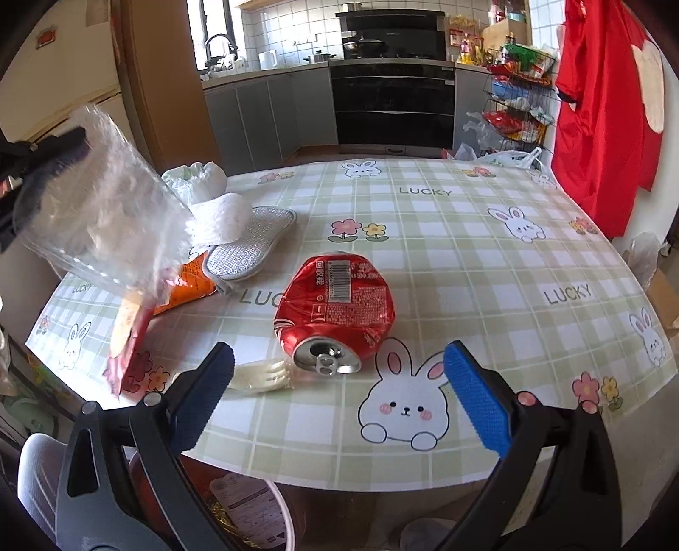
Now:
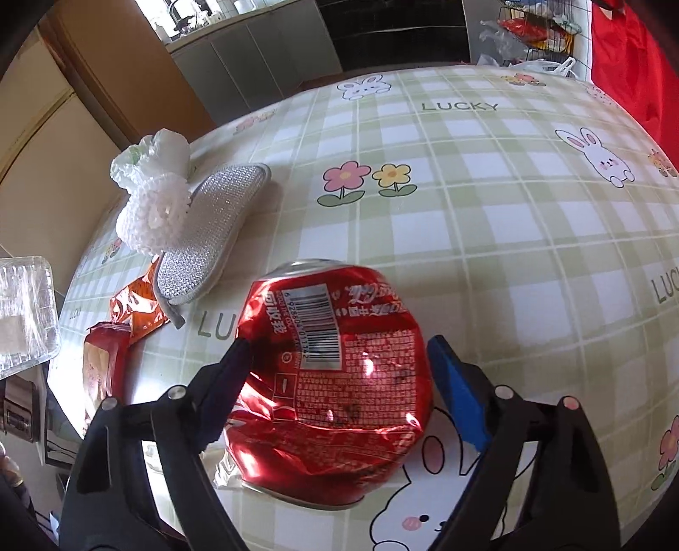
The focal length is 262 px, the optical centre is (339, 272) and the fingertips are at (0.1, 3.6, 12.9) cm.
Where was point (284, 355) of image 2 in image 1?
[318, 296]
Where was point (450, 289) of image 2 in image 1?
[402, 286]
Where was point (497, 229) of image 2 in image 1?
[432, 261]
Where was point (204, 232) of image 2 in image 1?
[252, 240]
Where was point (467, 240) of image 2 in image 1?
[414, 265]
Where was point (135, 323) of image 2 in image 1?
[173, 294]
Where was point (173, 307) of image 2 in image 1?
[224, 281]
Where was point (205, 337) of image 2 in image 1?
[246, 304]
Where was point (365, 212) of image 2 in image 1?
[357, 247]
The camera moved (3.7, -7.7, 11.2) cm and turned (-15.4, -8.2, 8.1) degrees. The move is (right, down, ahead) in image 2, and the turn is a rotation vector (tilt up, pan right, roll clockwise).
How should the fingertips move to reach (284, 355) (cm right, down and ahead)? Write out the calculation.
In image 1: (318, 296)
Lens distortion: small
Corrected for the turn = (318, 296) rotated by (15.4, 8.2, -8.1) degrees = (354, 225)
Shift in y = 225 − 355 = -130 px
Pixels from centre = 225 − 272 = -47 px
Depth = (focal length × move down − pixels from centre × move ahead) / shift = (262 × (-7.7) − (-47) × 11.2) / (-130) = (-2017.4 − (-526.4)) / (-130) = -1491 / (-130) = 11.5 cm
Right of the camera ≈ -2.6 cm
Down from the camera ≈ 3.8 cm
Offset = (right, down, depth) − fingertips = (-2.6, 3.8, 11.5) − (0.1, 3.6, 12.9) = (-2.7, 0.2, -1.4) cm
Between the fingers? maybe
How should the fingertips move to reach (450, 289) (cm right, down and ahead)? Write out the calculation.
In image 1: (402, 286)
Lens distortion: small
Corrected for the turn = (402, 286) rotated by (15.4, 8.2, -8.1) degrees = (442, 201)
Shift in y = 201 − 289 = -88 px
Pixels from centre = 201 − 272 = -71 px
Depth = (focal length × move down − pixels from centre × move ahead) / shift = (262 × (-7.7) − (-71) × 11.2) / (-88) = (-2017.4 − (-795.2)) / (-88) = -1222.2 / (-88) = 13.9 cm
Right of the camera ≈ 6.2 cm
Down from the camera ≈ 1.0 cm
Offset = (right, down, depth) − fingertips = (6.2, 1.0, 13.9) − (0.1, 3.6, 12.9) = (6.1, -2.6, 1.0) cm
Between the fingers? no
